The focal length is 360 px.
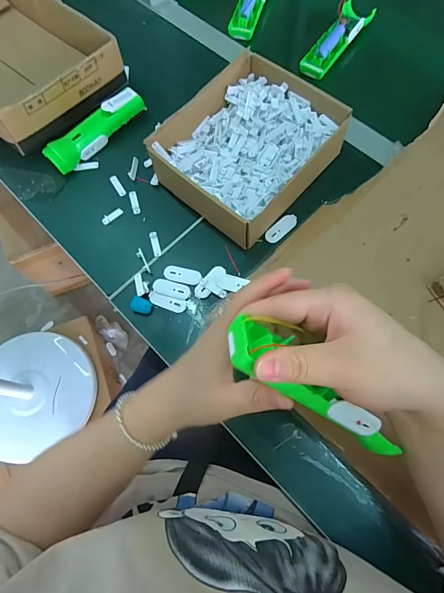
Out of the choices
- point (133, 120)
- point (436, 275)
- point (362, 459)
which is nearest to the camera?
point (362, 459)

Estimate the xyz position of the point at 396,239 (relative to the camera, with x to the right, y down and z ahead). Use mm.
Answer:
(222, -73, 456)

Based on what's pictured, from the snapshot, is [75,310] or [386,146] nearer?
[386,146]

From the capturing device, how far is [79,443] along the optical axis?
331 mm

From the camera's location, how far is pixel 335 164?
1.648 feet

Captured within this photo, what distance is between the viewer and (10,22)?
644mm

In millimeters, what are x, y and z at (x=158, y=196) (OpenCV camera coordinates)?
(-90, -141, 510)

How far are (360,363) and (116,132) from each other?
0.493 metres

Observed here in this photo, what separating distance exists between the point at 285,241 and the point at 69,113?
363 millimetres

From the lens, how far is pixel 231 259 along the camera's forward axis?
0.471 meters

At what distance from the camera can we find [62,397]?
103.7 cm

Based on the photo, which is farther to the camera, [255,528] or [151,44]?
[151,44]

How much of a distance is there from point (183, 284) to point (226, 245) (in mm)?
79

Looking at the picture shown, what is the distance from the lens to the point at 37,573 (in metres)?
0.246

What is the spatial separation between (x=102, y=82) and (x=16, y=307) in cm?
93.3

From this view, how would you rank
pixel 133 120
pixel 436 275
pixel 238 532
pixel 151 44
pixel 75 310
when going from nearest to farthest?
pixel 238 532, pixel 436 275, pixel 133 120, pixel 151 44, pixel 75 310

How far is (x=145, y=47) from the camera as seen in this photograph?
0.656m

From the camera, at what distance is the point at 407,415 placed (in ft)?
0.760

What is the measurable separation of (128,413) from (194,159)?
0.350 meters

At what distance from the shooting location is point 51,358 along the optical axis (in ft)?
3.524

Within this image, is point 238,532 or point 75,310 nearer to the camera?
point 238,532

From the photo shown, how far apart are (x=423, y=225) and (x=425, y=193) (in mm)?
49

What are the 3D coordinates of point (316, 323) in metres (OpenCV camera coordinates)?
(0.060, 0.017, 0.229)
